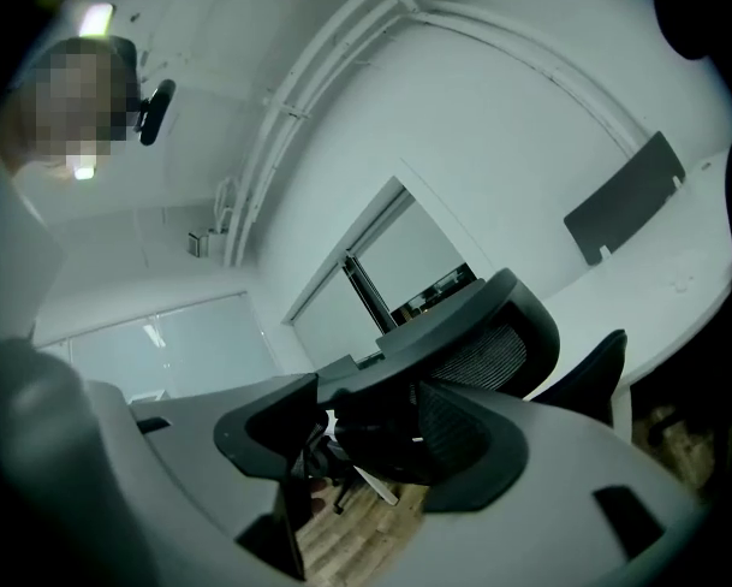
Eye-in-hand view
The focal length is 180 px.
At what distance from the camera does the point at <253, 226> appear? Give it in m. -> 2.32 meters.
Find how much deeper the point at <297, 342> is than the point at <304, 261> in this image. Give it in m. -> 0.60 meters.
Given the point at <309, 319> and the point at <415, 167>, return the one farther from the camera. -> The point at <309, 319>.
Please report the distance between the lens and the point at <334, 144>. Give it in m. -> 1.18 meters.
